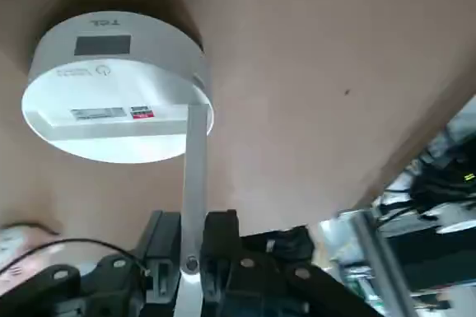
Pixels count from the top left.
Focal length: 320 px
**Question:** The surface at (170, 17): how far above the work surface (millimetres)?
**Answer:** 0 mm

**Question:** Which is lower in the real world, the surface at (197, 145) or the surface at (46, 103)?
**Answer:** the surface at (46, 103)

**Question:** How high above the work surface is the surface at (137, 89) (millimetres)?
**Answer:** 44 mm

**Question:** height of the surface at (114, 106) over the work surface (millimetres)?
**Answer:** 40 mm

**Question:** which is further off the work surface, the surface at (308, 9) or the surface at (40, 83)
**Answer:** the surface at (40, 83)

